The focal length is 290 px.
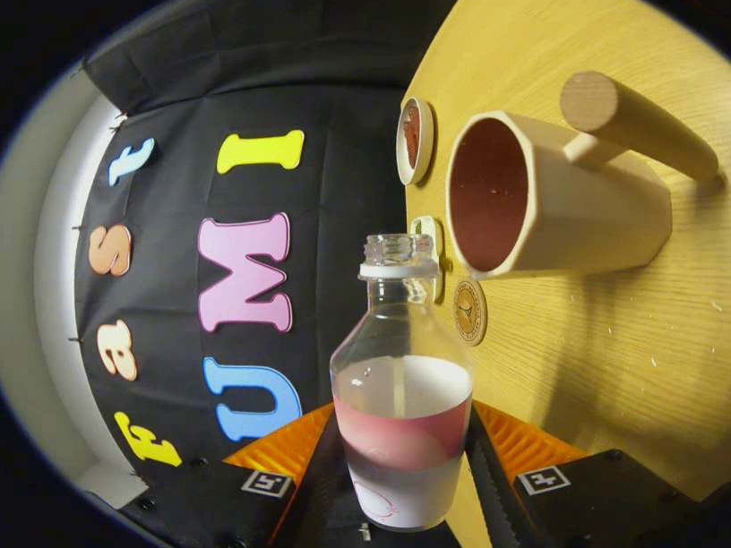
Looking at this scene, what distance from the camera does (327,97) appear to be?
0.891m

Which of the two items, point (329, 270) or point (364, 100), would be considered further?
point (364, 100)

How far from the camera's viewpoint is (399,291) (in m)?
0.110

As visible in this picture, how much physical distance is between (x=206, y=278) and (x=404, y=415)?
0.841 m

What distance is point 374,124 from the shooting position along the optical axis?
87.7 cm

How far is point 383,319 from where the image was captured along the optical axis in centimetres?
11.1

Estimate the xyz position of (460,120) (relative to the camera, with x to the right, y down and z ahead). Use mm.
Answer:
(149, -304, 417)

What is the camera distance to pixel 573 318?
0.680ft

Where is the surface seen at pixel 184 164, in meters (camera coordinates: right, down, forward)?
(-0.663, -0.448, 0.837)

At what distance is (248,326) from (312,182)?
508 millimetres

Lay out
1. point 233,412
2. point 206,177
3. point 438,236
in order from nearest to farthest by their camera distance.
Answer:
point 438,236, point 233,412, point 206,177

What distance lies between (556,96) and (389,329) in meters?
0.300

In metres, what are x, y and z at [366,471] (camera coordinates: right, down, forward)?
(-0.004, 0.102, 0.105)

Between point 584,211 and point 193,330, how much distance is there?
36.52 inches

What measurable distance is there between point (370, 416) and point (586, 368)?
0.205 meters

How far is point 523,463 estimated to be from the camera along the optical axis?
0.072 meters

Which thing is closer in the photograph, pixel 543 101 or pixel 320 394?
pixel 543 101

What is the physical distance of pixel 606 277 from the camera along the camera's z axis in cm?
17.3

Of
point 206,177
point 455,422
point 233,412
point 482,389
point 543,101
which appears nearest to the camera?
point 455,422

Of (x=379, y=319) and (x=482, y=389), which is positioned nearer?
(x=379, y=319)

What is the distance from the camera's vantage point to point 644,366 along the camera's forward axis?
124mm

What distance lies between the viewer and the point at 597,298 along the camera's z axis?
0.180m

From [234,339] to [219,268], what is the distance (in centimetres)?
23.7
